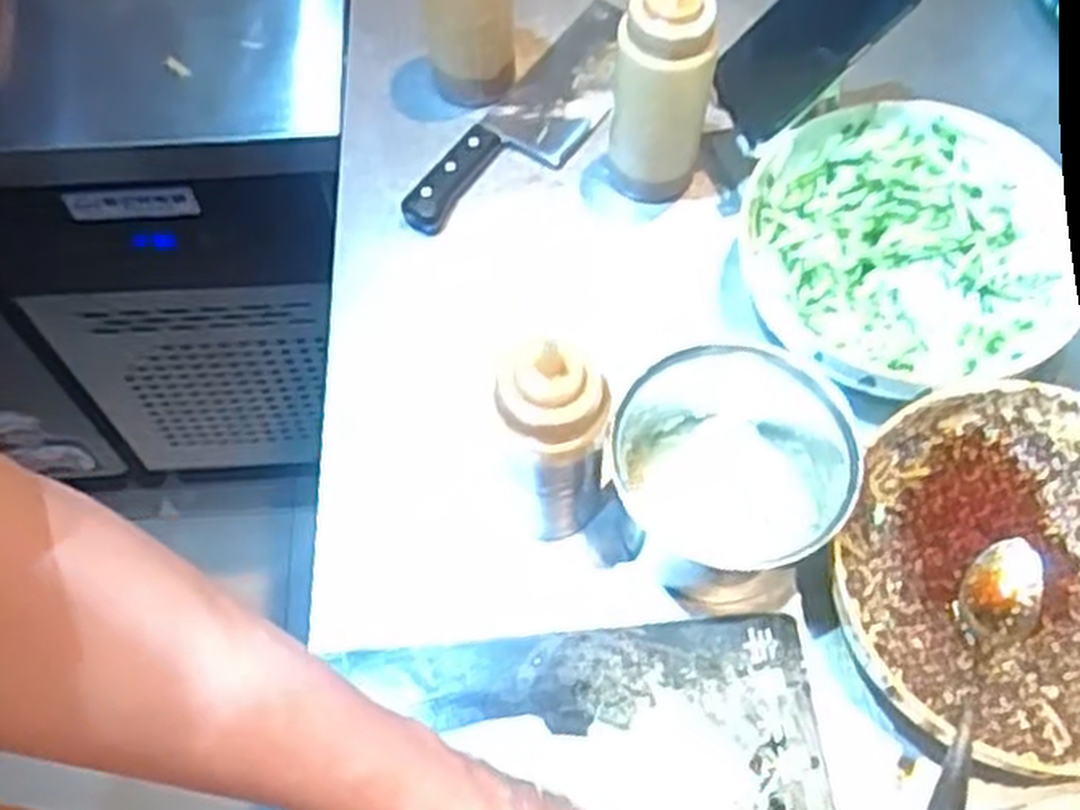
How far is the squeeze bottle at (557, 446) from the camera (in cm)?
62.0
